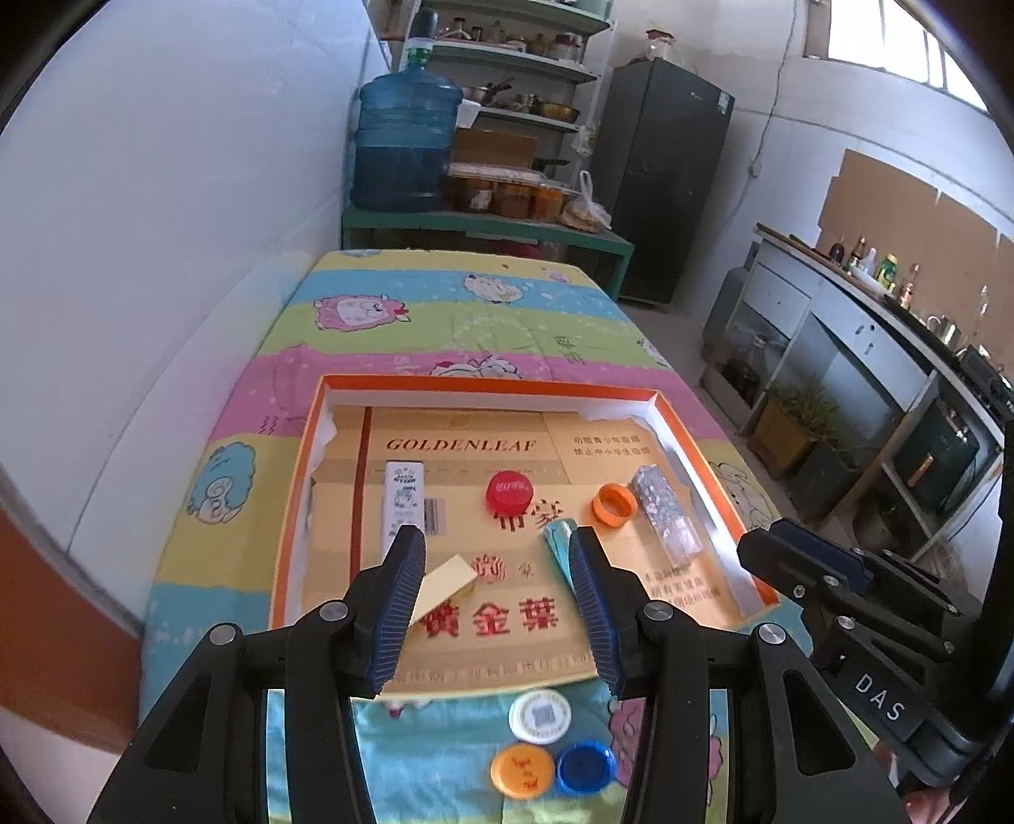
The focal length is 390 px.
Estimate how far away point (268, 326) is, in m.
0.398
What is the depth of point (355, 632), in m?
0.071
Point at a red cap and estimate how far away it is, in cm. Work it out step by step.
Pixel: (508, 493)
Edges: (486, 493), (533, 493)
Apparent span = 533 - 486 = 47 px
Real span: about 3.0 cm
Distance from the camera = focal length * real span / apparent span = 390 * 3.0 / 47 = 24.9 cm
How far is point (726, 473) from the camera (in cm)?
33.2
